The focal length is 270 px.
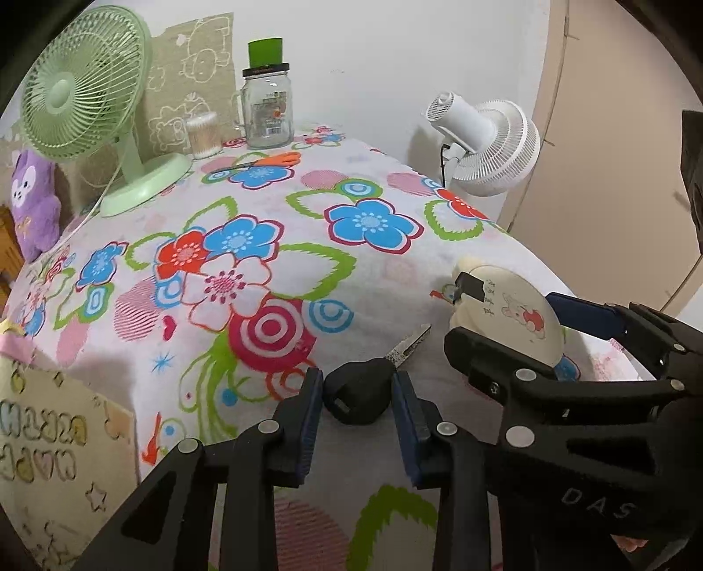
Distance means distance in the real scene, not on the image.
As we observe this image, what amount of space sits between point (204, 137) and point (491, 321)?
0.479m

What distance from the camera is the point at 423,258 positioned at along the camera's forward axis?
19.8 cm

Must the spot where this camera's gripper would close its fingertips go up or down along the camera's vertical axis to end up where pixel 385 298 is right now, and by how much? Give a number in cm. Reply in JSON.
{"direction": "up", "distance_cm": 4.0}

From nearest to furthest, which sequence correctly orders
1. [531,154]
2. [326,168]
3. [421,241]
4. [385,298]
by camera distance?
1. [385,298]
2. [421,241]
3. [326,168]
4. [531,154]

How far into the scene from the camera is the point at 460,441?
0.068 m

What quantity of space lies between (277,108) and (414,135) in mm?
459

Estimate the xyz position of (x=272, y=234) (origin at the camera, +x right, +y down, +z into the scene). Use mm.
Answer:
(-67, -60, 210)

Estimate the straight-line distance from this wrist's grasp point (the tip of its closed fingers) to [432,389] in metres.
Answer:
0.043

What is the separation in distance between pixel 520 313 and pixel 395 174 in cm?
23.9

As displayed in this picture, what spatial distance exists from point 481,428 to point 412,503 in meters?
0.053

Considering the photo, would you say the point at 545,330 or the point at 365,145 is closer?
the point at 545,330

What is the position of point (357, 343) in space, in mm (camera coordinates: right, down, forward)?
(2, 20, 150)

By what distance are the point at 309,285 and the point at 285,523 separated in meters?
0.140

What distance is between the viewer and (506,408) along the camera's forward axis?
0.064 m

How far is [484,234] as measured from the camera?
0.225m

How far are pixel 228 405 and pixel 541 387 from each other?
0.449ft

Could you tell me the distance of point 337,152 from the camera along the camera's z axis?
0.339 meters

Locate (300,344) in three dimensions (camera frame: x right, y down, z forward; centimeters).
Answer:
(-3.0, 2.1, 14.8)

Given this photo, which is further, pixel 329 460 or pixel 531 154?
pixel 531 154

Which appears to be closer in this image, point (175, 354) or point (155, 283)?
point (175, 354)

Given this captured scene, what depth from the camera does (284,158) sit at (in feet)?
1.055

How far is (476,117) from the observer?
17.79 inches

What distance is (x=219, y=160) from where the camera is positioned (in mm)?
335

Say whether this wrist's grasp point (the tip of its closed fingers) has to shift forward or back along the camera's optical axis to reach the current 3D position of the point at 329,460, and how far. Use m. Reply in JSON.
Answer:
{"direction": "back", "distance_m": 0.021}

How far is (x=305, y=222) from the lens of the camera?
22.2cm

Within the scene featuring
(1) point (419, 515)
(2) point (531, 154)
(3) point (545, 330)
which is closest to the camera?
(1) point (419, 515)

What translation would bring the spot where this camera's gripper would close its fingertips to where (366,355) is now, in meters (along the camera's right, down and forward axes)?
(0.007, -0.008, 0.015)
